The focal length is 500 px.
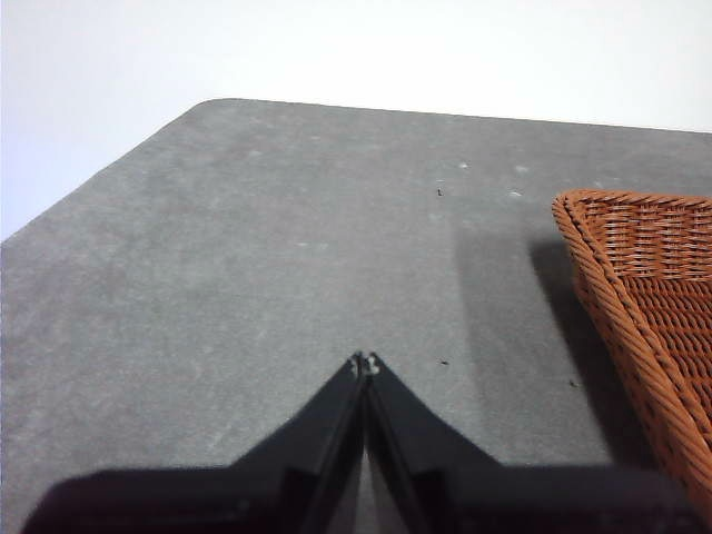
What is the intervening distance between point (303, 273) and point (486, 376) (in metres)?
0.153

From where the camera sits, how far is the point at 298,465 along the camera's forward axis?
7.8 centimetres

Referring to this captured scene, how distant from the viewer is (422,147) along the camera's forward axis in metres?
0.607

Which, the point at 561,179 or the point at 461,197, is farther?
the point at 561,179

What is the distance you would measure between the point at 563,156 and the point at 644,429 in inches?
16.11

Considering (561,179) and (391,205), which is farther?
(561,179)

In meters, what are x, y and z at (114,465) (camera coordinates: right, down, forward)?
(-0.116, 0.092, 0.236)

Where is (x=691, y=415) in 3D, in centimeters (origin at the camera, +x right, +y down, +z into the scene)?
(12.8, 5.8, 19.8)

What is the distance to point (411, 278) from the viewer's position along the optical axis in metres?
0.374

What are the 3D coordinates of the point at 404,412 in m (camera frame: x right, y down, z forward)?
(0.008, 0.028, 0.096)

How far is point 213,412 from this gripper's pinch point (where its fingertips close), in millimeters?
169

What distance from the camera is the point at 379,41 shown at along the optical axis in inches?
26.38

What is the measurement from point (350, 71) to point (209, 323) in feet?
1.590

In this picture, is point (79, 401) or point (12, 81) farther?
point (12, 81)

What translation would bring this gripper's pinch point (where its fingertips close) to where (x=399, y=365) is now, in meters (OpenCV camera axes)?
(0.020, 0.028, 0.176)

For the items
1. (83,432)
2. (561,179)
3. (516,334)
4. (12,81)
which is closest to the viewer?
(83,432)

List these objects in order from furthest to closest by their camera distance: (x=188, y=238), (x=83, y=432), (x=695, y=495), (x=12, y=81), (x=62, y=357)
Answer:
1. (x=12, y=81)
2. (x=188, y=238)
3. (x=62, y=357)
4. (x=83, y=432)
5. (x=695, y=495)

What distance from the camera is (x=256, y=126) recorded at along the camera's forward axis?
0.646 metres

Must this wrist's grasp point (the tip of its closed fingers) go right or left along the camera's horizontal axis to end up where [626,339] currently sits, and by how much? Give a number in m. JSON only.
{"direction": "right", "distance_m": 0.120}

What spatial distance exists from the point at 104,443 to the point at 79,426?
1.9 cm

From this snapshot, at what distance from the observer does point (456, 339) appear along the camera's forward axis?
1.053 ft

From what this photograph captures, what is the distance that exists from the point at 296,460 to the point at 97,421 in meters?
0.222

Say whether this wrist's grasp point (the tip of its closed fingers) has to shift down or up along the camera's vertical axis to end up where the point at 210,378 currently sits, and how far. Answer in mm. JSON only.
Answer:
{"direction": "down", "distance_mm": 33}

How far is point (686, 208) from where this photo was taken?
36.4 cm

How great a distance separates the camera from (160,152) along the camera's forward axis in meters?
0.554

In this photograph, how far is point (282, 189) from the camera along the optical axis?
0.490 meters

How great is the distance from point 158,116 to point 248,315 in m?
0.533
